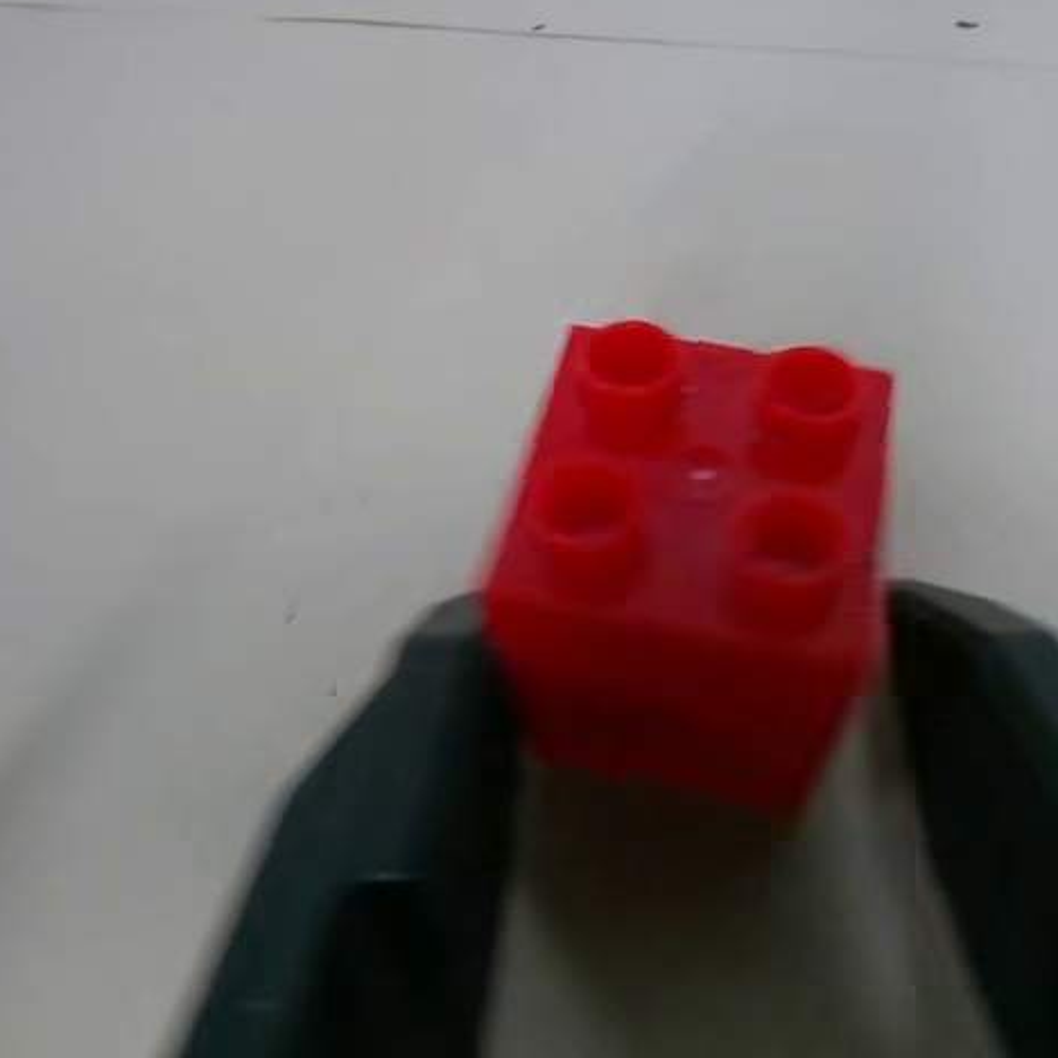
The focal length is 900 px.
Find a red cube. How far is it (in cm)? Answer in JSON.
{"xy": [697, 559], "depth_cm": 7.5}
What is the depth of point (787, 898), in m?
0.085
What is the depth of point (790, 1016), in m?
0.080
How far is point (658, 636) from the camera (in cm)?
7.3
